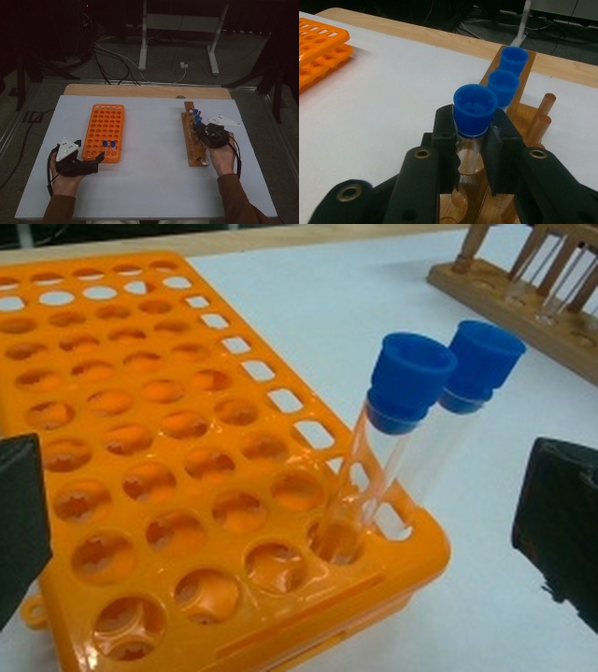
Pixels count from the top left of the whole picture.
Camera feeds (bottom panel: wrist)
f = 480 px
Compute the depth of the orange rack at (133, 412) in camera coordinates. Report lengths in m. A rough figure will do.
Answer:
0.18
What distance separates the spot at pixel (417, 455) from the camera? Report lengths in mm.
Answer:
144
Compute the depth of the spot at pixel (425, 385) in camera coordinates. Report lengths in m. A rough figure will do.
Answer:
0.11
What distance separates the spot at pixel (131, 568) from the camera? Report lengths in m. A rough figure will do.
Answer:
0.13
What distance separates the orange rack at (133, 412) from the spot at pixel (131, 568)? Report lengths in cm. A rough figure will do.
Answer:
7
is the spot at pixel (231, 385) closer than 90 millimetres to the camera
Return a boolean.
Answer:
False
